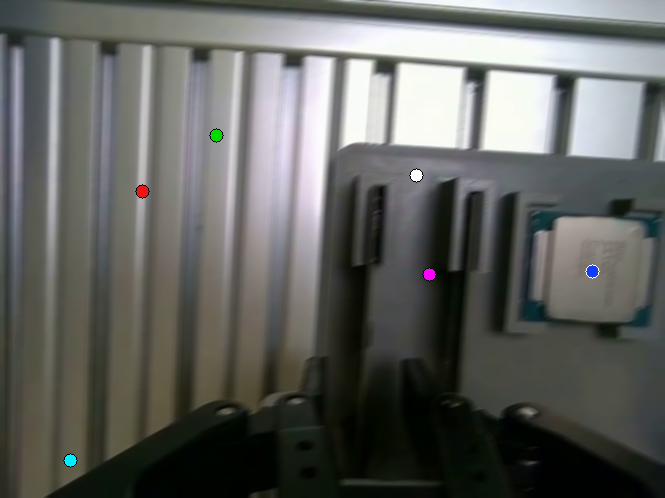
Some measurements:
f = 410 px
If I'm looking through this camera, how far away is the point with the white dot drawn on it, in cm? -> 17.3
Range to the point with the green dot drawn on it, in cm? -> 18.0
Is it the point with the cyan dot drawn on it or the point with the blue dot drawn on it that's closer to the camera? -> point with the blue dot drawn on it
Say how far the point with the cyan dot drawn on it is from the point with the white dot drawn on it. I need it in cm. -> 20.4
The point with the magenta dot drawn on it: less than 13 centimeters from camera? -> No.
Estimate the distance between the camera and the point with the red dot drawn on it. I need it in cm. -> 18.1
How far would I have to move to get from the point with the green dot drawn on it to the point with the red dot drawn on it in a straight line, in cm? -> 4.1
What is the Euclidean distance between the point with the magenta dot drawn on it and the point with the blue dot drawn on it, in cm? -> 6.4
